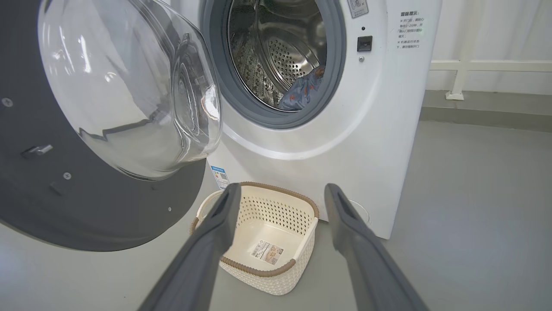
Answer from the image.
1. The clothes at (302, 92) is how far from the camera in m? A rough figure will do. Return JSON.
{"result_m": 0.57}
2. Which would the camera see as farther away: pixel (491, 273) or pixel (419, 218)? Return JSON.
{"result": "pixel (419, 218)"}
3. Which is farther out, pixel (303, 20) or pixel (377, 72)? Return JSON.
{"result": "pixel (303, 20)"}
4. I'm trying to figure out how much farther back pixel (439, 208) is than pixel (406, 16). Any idea in m? A rough figure will do. Return JSON.
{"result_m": 0.30}
5. Give the depth of pixel (506, 245) relative to the camera. (Unit: m) A rough figure will do. Return JSON.
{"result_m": 0.45}
6. Checking: how far is pixel (377, 72) from the clothes at (302, 92) in m? A rough figure will do. Return JSON.
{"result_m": 0.26}
